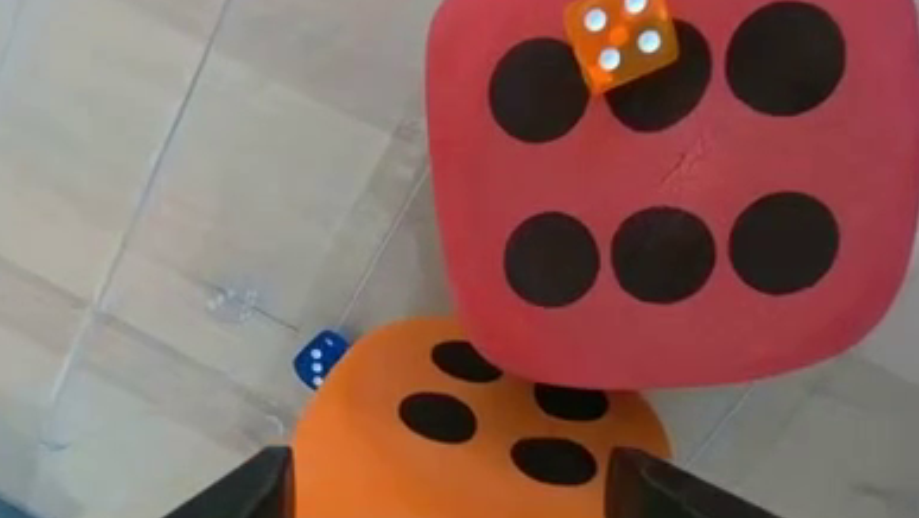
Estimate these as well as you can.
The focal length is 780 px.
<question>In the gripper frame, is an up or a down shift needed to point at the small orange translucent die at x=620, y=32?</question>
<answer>Up</answer>
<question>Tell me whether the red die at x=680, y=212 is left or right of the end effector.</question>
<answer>Right</answer>
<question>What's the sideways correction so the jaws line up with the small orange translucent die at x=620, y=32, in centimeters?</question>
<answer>2.4 centimeters to the right</answer>
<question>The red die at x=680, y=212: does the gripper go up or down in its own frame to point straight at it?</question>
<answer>Up</answer>
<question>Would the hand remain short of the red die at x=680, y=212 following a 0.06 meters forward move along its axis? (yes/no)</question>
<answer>No</answer>
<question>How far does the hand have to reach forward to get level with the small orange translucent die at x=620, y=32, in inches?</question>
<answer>Around 1.2 inches</answer>
